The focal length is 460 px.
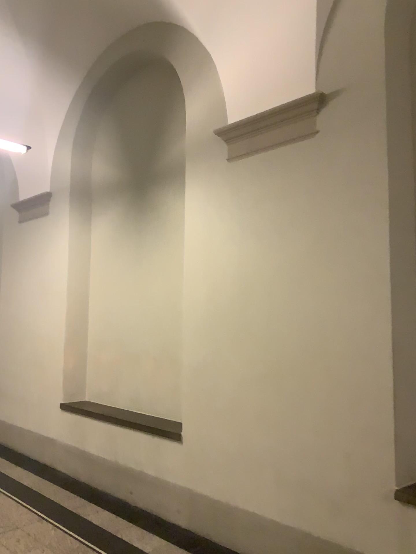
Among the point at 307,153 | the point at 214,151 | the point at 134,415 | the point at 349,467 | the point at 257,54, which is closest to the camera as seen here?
the point at 349,467

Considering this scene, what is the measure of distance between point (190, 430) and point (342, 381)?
4.58ft

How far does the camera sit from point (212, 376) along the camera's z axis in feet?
11.4

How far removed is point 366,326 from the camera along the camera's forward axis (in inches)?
105

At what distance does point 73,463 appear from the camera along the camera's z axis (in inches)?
182

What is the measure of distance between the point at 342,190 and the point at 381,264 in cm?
53

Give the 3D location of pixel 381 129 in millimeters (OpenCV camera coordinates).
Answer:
(1019, -827, 2689)

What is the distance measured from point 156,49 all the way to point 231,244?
7.08 ft

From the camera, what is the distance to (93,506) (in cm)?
386

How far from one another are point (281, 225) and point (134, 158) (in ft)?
7.26

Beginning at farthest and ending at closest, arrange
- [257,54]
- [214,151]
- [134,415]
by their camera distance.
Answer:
[134,415] → [214,151] → [257,54]

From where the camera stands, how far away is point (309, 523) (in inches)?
111

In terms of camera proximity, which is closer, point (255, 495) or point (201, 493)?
point (255, 495)

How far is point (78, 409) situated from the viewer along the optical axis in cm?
468

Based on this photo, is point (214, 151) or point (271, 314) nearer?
point (271, 314)

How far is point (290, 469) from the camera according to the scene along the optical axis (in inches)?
116

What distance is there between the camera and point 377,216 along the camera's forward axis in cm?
267

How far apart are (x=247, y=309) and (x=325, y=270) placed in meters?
0.66

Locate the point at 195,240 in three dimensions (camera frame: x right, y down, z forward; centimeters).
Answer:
(-10, -25, 368)

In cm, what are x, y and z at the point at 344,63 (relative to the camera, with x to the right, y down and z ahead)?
(86, -131, 289)

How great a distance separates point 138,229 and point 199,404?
1.90 meters

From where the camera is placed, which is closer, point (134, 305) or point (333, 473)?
point (333, 473)

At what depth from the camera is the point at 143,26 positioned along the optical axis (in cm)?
436
